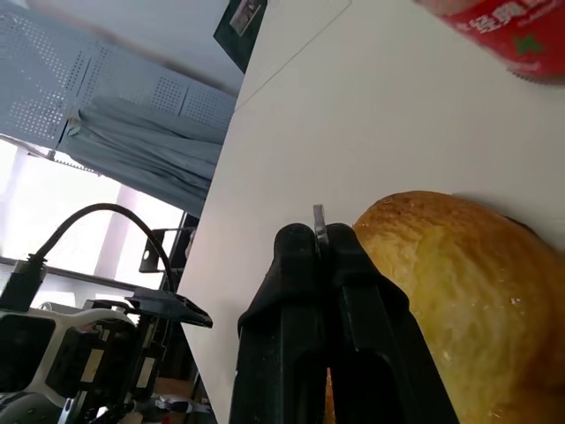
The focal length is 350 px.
The point at 242,324 is how far from the camera, in centimetres?
Answer:
6.9 centimeters.
distance from camera to the point at 509,331, in centimetres?
Answer:
9.9 centimeters.
closer to camera: the point at 355,45 or the point at 99,43?
Answer:
The point at 355,45.
Distance of the point at 242,324 relative to the point at 71,45, in centimetres?
Answer:
159.2 centimeters.
i need the depth for the point at 104,305
Measure in centimetres.
Answer:
26.2 centimeters.
Tell me how far into the scene the point at 324,167 sits, measured from the camera. Measure in centimetres.
Answer:
27.1 centimeters.
Looking at this photo, what's the depth of the point at 71,45, in centimetres?
Answer:
130.3 centimeters.
Checking: how far is the point at 99,43 from the point at 509,331, in centimetres?
Answer:
161.0 centimeters.
